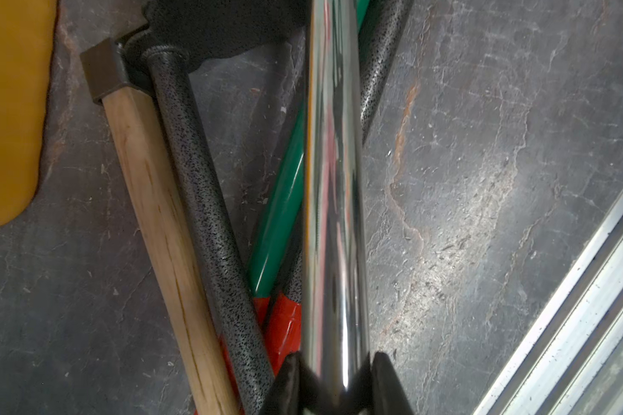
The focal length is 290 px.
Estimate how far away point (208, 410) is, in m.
0.175
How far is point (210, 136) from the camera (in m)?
0.213
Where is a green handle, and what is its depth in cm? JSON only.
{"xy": [283, 206], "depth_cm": 19.1}
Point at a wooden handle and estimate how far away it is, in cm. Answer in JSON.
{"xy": [130, 107], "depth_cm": 17.9}
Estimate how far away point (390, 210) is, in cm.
21.1
